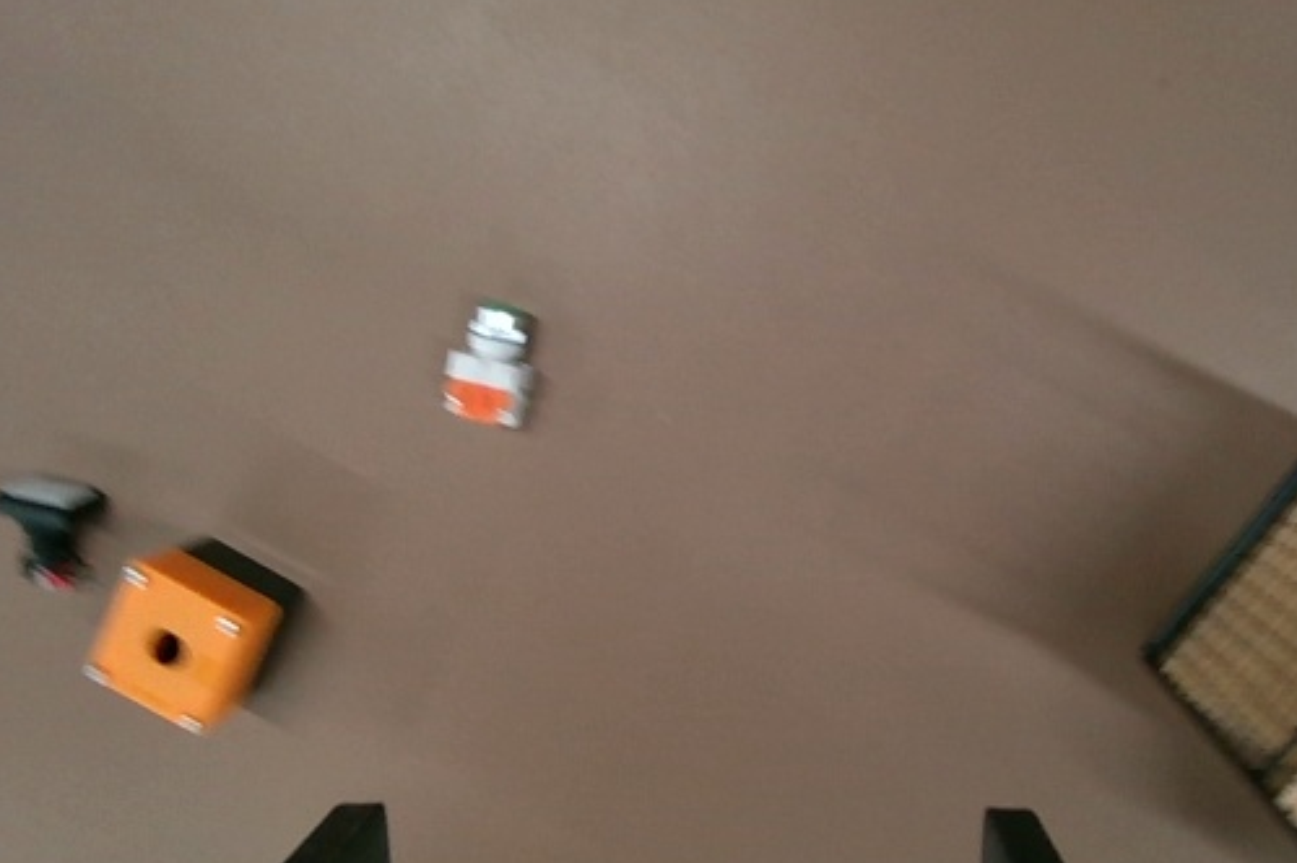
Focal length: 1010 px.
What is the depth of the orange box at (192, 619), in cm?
55.9
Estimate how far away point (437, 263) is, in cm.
56.1
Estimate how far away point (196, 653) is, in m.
0.549
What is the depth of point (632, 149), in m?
0.541
